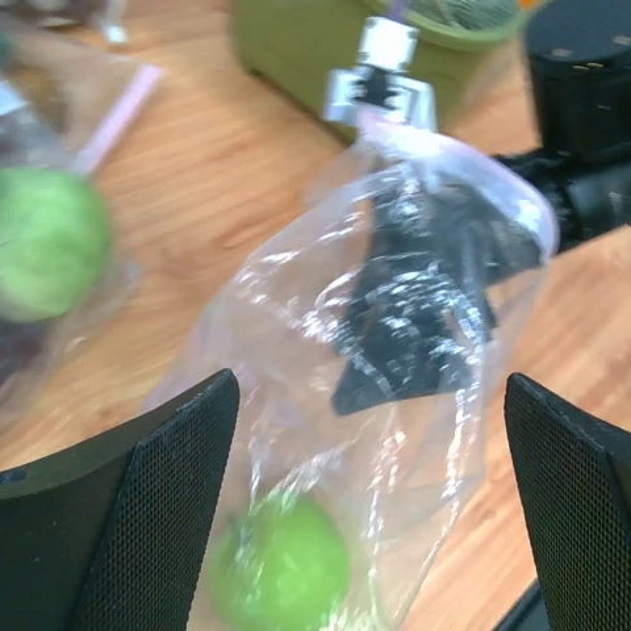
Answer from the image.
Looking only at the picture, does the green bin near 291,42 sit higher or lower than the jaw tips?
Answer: Higher
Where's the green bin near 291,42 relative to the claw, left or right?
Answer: Left
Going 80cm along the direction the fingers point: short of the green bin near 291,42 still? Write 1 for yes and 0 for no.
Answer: 0
